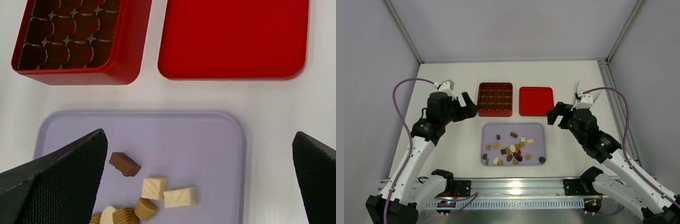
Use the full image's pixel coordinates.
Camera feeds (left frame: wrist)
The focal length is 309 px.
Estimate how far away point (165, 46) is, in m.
0.416
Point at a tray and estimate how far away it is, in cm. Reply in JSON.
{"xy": [211, 174], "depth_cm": 34.7}
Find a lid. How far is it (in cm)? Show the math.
Location: (234, 9)
Opposite edges: (167, 8), (308, 8)
Span in the image = 308 - 167 = 141 px
Physical span ~ 19.0 cm
Distance = focal length * physical span / span in the image = 309 * 19.0 / 141 = 41.6 cm
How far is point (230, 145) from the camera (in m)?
0.347
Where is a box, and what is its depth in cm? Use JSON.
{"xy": [81, 76], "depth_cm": 41.0}
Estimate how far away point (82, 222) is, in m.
0.122
